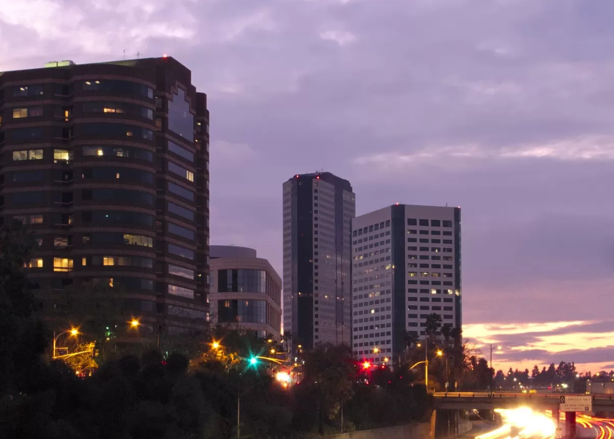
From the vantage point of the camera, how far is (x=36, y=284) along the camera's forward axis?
6584cm

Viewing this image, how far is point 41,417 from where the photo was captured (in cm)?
5804

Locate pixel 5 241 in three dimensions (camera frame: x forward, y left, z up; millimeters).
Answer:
(58934, 16843, -1231)

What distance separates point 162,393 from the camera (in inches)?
3024

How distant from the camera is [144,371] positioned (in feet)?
256

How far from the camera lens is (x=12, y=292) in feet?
193

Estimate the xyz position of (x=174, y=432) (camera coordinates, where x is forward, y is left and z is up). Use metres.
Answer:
(72.05, 9.01, -14.42)

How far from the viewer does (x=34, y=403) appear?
5731 centimetres

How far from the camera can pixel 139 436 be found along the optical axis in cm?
7175

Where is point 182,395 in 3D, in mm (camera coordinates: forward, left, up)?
(76065, 8925, -12580)

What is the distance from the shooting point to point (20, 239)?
60.1 metres

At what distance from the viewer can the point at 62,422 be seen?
2353 inches
